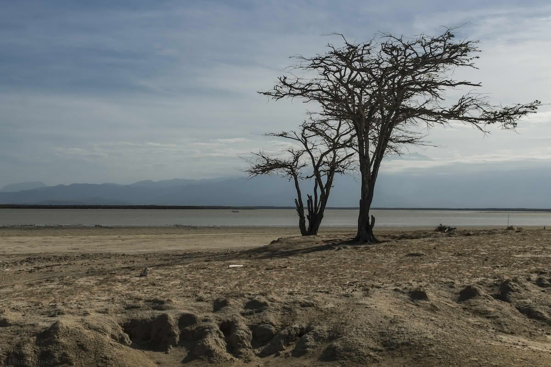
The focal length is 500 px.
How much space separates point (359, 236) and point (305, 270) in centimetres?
602

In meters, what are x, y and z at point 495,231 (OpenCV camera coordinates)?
(7.95, 1.75, 18.14)

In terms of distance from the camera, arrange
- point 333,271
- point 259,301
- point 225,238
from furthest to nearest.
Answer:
1. point 225,238
2. point 333,271
3. point 259,301

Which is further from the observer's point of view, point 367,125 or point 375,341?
point 367,125

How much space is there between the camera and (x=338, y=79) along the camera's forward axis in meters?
14.9

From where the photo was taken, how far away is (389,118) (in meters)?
14.7

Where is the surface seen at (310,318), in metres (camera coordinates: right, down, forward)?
(0.44, 1.68, 6.24)

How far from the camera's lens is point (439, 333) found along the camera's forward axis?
564 centimetres

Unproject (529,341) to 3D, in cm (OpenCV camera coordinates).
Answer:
(289, 180, 570)

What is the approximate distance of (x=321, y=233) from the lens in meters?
31.0

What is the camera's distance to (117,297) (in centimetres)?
712

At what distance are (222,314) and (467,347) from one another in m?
2.91

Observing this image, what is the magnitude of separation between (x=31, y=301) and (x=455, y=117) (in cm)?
1241

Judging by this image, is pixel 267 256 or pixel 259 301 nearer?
pixel 259 301

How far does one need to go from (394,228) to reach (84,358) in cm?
3680

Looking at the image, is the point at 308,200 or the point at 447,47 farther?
the point at 308,200

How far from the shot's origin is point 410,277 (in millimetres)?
8055

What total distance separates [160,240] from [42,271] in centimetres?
1350

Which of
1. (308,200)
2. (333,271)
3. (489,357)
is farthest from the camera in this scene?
(308,200)

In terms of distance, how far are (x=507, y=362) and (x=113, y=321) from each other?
14.6 ft

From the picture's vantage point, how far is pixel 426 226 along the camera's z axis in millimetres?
45500

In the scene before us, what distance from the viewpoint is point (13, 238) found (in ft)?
79.7

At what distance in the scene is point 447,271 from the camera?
28.2 ft
